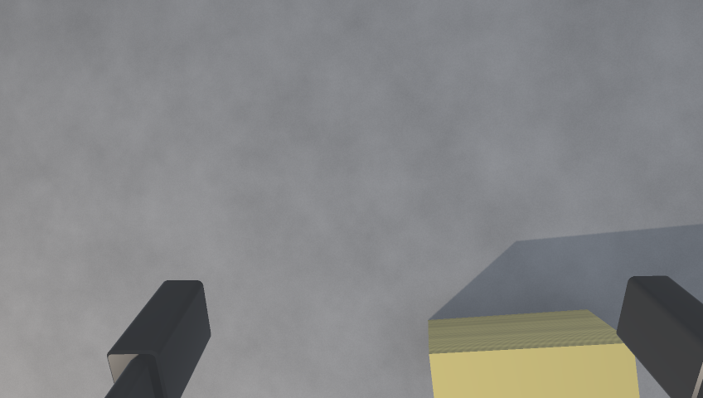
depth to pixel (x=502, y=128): 27.6 centimetres.
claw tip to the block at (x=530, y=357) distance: 13.9 centimetres.
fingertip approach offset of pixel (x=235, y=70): 21.9 centimetres.
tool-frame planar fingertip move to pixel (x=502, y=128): Right: 7.6 centimetres, then up: 0.9 centimetres.
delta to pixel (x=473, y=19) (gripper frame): Right: 5.8 centimetres, then up: 7.3 centimetres, then forward: 20.6 centimetres.
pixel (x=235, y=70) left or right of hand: Left.
